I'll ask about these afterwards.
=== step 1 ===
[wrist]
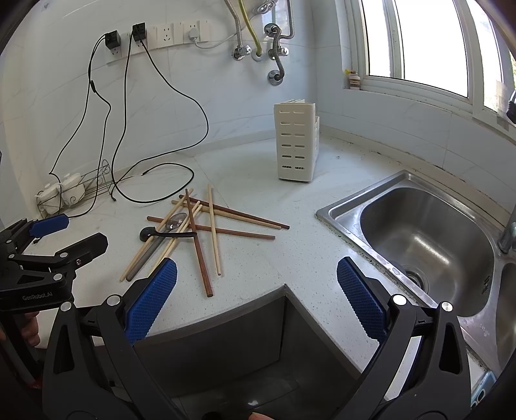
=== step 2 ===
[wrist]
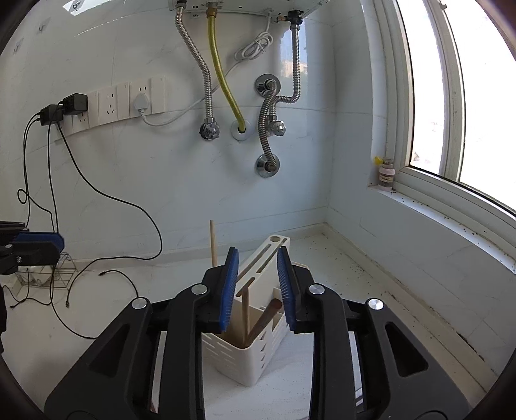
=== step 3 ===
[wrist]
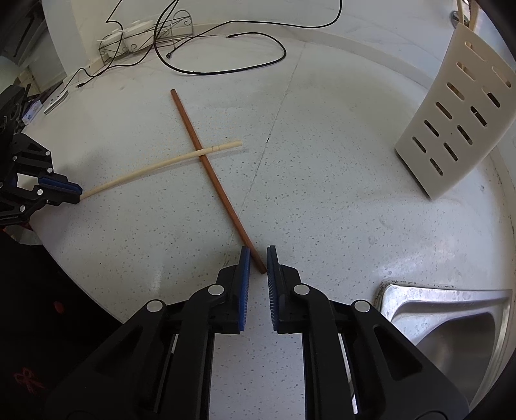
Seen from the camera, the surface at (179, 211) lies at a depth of 14.6 cm.
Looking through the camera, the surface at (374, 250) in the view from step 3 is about 13.1 cm away.
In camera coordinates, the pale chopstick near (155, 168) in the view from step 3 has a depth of 16.6 cm.
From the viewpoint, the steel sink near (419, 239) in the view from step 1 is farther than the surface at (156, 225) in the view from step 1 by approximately 6.6 cm.
